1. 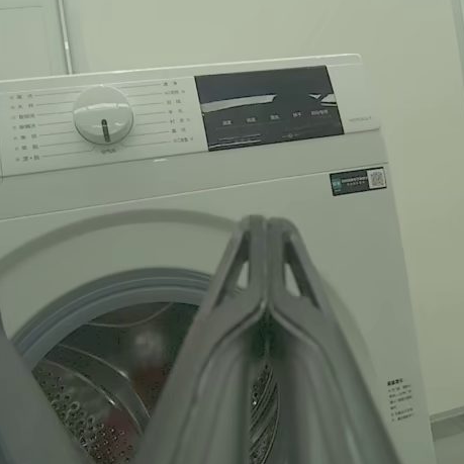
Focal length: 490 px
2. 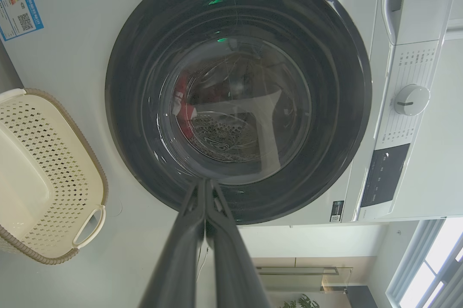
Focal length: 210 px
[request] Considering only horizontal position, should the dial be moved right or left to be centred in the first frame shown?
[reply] right
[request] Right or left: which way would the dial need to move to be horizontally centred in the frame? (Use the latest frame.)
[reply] left
